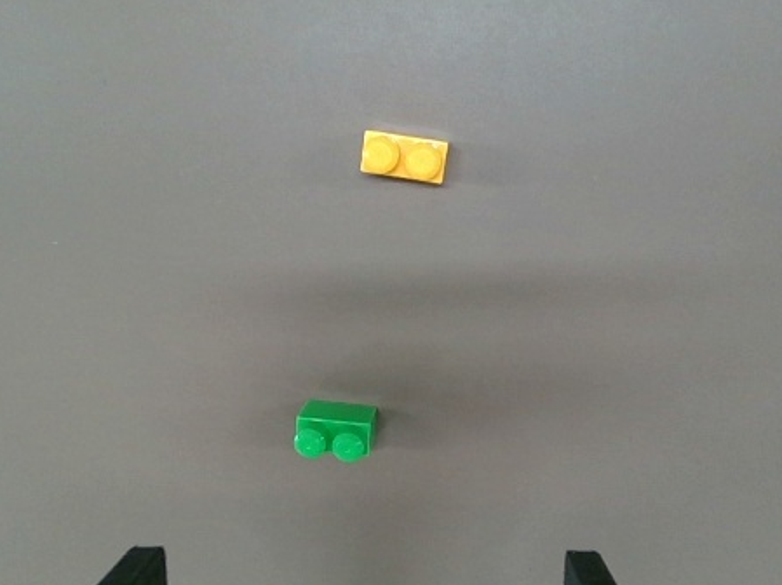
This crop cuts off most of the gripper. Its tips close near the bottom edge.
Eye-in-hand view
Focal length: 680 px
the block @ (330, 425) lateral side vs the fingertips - left
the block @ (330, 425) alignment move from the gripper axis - left by 5.8 centimetres; down by 6.8 centimetres
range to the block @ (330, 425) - 56.2 centimetres
